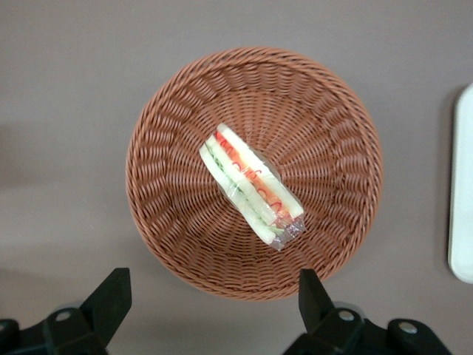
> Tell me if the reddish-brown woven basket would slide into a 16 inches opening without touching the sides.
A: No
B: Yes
B
